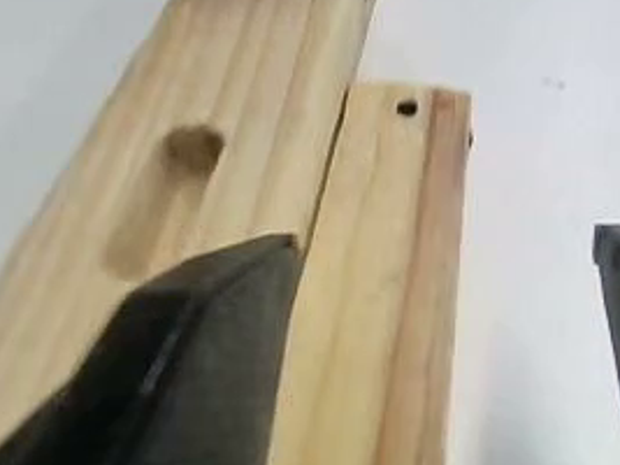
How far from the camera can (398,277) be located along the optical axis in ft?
0.383

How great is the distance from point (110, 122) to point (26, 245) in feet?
0.085

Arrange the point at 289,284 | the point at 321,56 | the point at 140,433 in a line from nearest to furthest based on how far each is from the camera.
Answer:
the point at 140,433
the point at 289,284
the point at 321,56

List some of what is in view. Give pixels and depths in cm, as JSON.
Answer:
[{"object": "thinner bar", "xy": [393, 184], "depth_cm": 12.7}]

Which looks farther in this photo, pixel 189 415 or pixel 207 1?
pixel 207 1

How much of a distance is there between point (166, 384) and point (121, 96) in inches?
3.27

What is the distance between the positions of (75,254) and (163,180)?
1.8 cm

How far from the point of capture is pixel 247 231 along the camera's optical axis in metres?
0.119

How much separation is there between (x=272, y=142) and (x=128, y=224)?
2.7 cm

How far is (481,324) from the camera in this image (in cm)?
12.9

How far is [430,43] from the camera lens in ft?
0.560

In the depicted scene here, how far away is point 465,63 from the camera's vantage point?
0.544ft

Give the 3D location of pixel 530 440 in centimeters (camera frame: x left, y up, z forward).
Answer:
(-3.6, -3.5, 11.6)

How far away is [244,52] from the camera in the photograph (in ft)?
0.467

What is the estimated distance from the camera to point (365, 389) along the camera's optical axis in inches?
4.20

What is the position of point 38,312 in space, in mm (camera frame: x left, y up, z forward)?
(39, -11, 118)

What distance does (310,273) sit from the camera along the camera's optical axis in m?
0.119

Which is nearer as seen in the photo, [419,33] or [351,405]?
[351,405]
